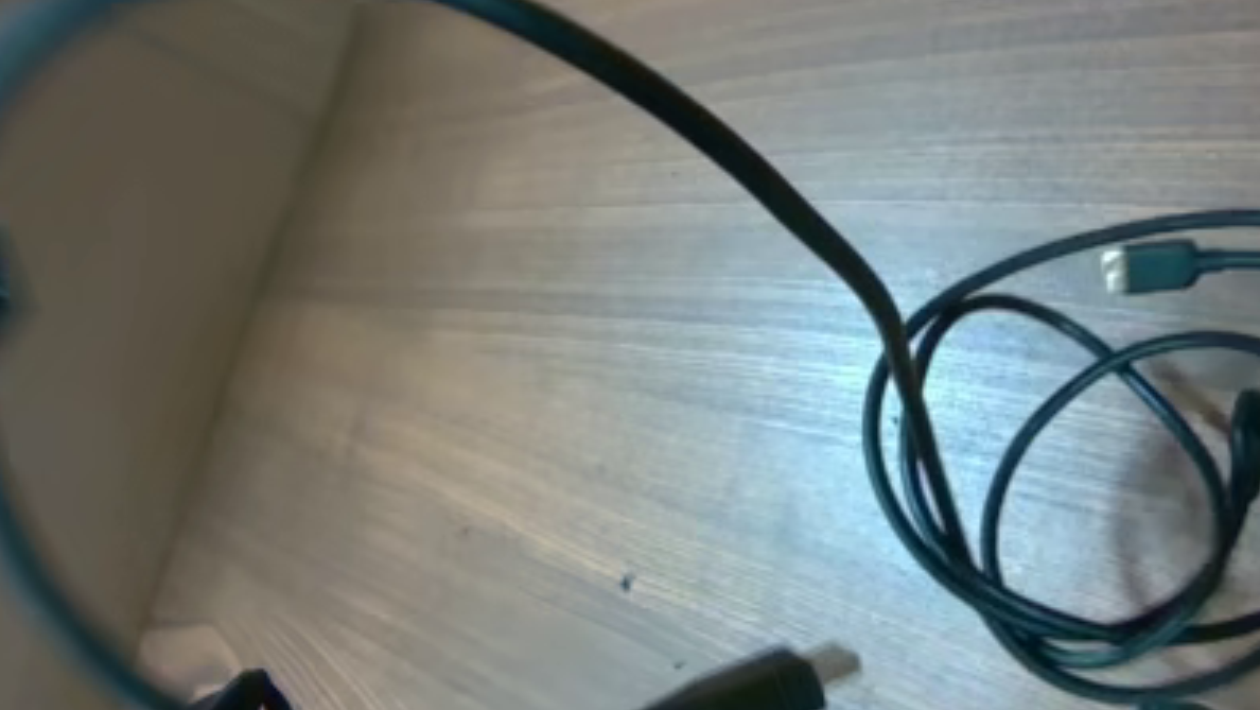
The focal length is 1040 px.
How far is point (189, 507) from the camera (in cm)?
90.8
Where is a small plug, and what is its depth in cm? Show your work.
Location: (1150, 265)
Opposite edges: (1102, 273), (1197, 261)
Size in pixels = √((1197 − 1102)² + (273 − 261)²) = 96 px
Actual size ≈ 3.3 cm
Depth = focal length × actual size ÷ size in pixels = 1040 × 3.3 ÷ 96 = 35.8 cm
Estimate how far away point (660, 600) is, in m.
0.50
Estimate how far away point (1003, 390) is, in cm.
40.5
